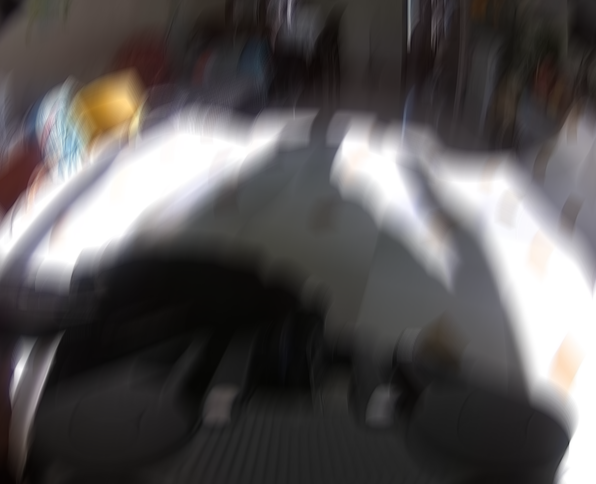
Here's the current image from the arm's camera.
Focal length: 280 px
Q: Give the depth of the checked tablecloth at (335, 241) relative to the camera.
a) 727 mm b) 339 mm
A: b
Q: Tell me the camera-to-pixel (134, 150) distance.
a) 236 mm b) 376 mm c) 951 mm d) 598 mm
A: d
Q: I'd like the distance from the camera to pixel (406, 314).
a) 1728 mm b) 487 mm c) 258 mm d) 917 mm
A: c
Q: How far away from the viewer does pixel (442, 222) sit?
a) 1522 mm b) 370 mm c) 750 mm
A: b
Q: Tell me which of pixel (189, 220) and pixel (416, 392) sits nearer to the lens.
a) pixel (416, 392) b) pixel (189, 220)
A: a
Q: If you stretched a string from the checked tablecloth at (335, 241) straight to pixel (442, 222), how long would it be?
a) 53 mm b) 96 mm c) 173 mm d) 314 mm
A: c
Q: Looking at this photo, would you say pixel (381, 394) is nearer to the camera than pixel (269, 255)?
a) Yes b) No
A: a
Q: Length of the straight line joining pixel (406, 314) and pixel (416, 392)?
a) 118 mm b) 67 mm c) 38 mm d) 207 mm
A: d
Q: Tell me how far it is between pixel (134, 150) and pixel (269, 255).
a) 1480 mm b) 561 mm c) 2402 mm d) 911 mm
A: b
